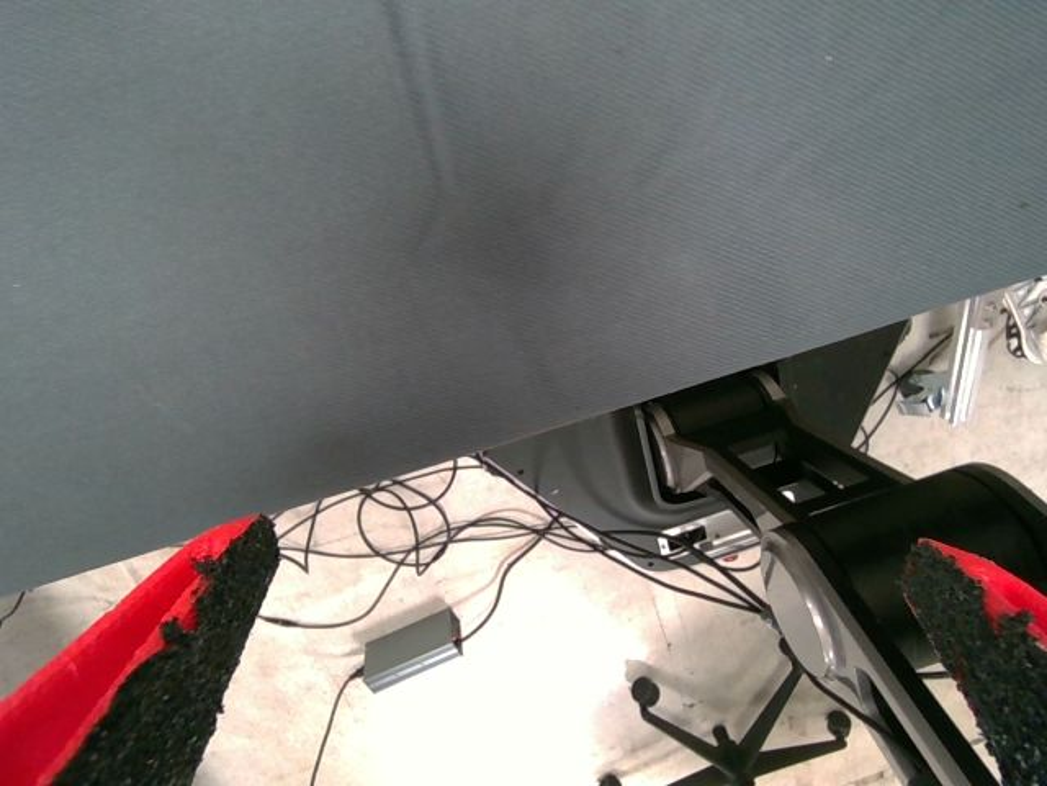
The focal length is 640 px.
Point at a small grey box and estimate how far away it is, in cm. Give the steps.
Position in the image: (409, 650)
Edge pixels: (365, 670), (459, 628)
Span in pixels = √((459 − 365)² + (670 − 628)²) = 103 px
Physical span ≈ 20.5 cm
Depth = focal length × physical span ÷ span in pixels = 640 × 20.5 ÷ 103 = 127.4 cm
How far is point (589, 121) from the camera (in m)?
0.134
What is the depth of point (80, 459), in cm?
15.0
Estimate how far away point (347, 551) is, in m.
1.178
